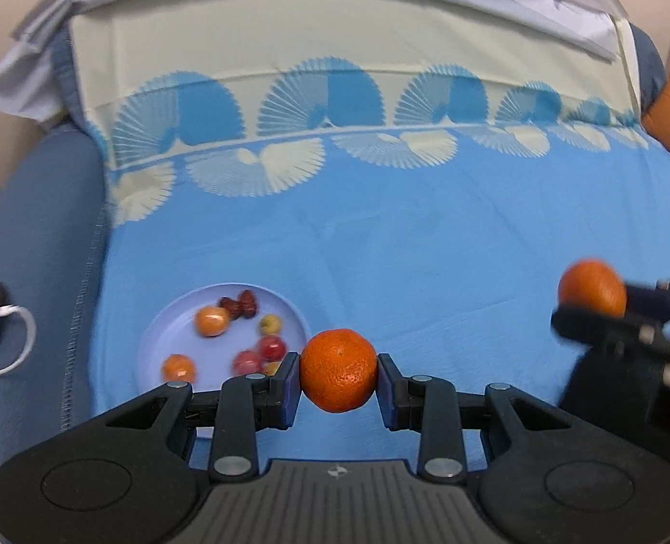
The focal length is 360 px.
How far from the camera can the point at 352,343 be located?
0.491 feet

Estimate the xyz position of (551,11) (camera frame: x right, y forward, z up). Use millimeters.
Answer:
(595, 655, 723)

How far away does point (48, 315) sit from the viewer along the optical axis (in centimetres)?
30.8

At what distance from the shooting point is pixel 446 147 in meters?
0.727

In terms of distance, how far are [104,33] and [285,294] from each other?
61.1cm

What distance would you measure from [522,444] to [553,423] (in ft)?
0.061

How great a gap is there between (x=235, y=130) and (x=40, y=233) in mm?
430

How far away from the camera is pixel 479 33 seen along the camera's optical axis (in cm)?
67.5

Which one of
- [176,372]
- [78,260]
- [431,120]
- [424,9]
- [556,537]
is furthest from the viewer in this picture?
[431,120]

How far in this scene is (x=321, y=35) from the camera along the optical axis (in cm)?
60.7

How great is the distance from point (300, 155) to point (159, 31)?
15.25 inches

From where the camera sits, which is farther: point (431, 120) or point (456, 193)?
point (431, 120)

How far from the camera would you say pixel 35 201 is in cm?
37.9

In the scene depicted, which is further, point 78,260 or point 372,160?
point 372,160

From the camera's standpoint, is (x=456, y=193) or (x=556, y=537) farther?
(x=456, y=193)

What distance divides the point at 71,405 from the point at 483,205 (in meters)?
0.677

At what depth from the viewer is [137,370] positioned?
0.366 metres

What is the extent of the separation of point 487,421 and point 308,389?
7.4cm

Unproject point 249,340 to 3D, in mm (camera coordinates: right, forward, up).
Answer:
(-100, 405, -80)

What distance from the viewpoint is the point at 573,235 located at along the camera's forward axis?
1.757 ft

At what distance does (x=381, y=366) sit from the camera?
0.457ft

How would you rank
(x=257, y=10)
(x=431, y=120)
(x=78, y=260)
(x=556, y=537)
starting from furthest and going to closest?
1. (x=431, y=120)
2. (x=257, y=10)
3. (x=78, y=260)
4. (x=556, y=537)

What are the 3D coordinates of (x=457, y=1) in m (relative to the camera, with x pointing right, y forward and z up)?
(0.275, 0.606, 0.616)
